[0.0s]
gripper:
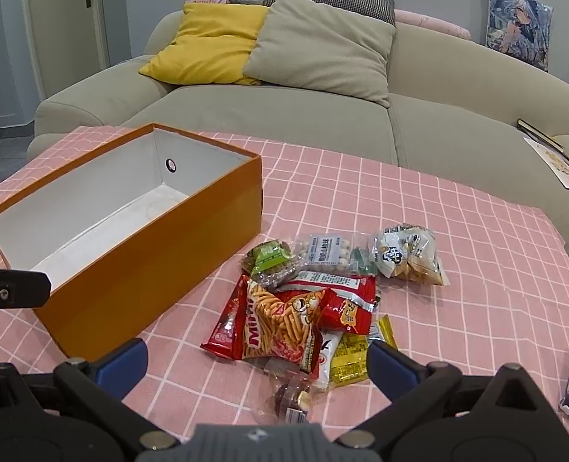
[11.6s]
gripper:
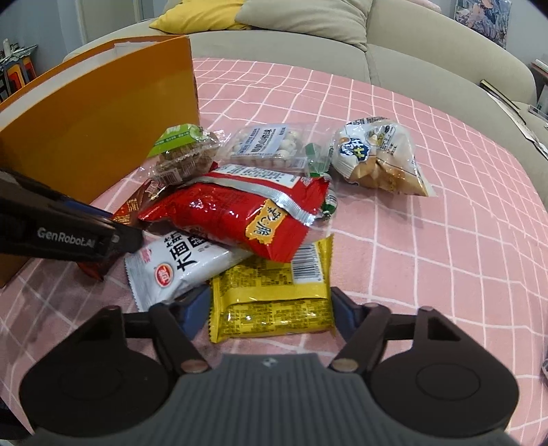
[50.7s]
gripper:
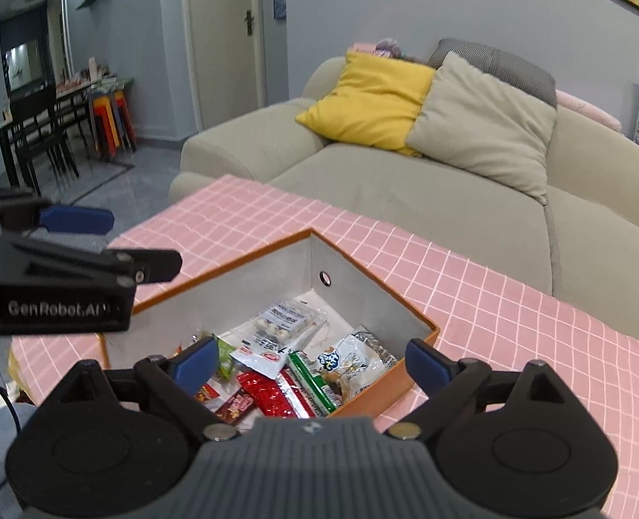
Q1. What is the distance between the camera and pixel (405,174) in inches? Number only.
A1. 30.7

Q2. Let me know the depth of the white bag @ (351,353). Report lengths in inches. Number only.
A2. 13.2

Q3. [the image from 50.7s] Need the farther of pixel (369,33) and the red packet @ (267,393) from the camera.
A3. pixel (369,33)

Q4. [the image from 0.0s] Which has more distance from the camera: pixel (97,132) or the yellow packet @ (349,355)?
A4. pixel (97,132)

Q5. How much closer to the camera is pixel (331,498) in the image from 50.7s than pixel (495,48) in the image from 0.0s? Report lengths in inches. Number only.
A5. 40.3

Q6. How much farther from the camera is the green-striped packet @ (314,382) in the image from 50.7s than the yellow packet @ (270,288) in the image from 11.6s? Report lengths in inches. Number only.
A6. 5.9

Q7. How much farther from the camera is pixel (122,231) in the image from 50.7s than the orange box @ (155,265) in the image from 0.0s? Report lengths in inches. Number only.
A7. 40.1

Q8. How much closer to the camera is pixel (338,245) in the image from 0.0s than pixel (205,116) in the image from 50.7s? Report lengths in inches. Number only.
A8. 72.8

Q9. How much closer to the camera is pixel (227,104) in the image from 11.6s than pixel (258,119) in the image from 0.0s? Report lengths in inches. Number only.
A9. 18.3

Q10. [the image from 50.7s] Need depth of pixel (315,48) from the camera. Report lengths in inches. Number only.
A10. 50.4

